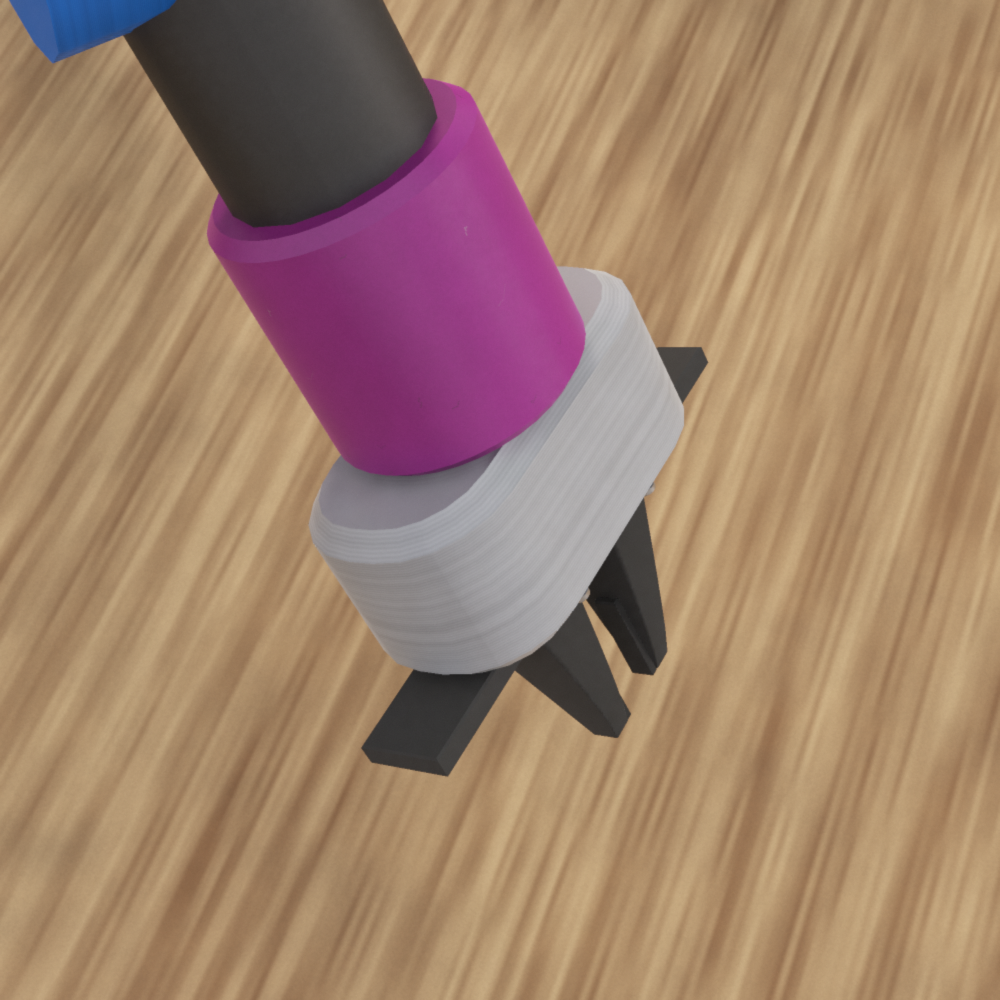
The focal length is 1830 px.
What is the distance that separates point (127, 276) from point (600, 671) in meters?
0.268

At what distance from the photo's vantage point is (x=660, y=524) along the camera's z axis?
57.6 cm

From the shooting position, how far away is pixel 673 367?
1.486 feet

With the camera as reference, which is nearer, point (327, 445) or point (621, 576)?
point (621, 576)

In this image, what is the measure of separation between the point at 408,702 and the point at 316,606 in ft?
0.543

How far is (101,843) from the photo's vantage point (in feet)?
1.721

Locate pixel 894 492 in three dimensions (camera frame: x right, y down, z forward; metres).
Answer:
(0.126, -0.002, 0.582)

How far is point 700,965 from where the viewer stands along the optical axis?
50.8cm

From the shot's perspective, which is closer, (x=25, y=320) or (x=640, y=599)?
(x=640, y=599)

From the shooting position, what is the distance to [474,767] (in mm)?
536

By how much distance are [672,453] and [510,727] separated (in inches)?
4.25

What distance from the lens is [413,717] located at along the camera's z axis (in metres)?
0.396

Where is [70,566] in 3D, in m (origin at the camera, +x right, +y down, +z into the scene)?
(-0.133, 0.021, 0.568)

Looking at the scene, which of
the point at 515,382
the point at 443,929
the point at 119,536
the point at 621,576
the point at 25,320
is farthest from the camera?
the point at 25,320

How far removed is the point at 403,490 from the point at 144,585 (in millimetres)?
206

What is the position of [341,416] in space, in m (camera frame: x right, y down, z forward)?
(-0.033, -0.017, 0.376)

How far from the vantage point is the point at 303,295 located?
0.352 meters

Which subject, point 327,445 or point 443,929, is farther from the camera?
point 327,445

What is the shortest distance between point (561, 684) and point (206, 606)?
0.552ft

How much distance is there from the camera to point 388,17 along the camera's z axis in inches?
13.76

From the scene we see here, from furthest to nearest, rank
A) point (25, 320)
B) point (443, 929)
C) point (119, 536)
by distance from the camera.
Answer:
point (25, 320)
point (119, 536)
point (443, 929)

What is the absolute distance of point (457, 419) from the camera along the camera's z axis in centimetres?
36.9
